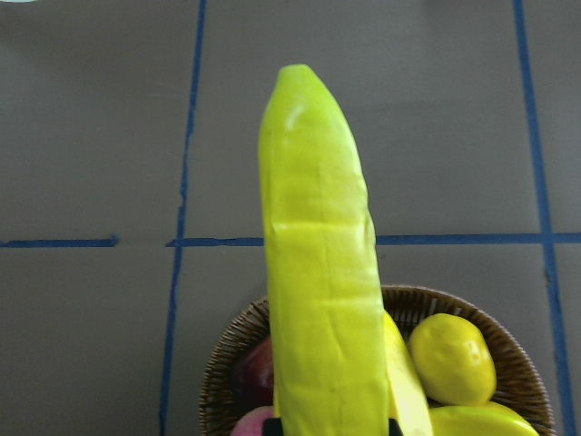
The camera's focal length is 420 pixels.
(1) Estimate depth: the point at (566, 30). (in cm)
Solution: around 46.0 centimeters
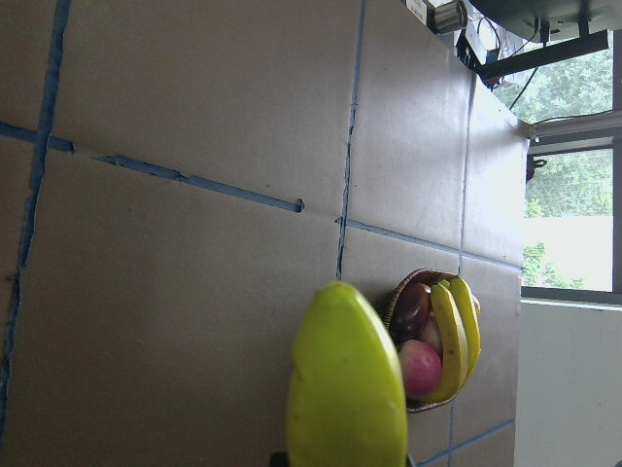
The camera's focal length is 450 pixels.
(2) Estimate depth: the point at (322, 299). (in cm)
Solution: around 26.1 centimeters
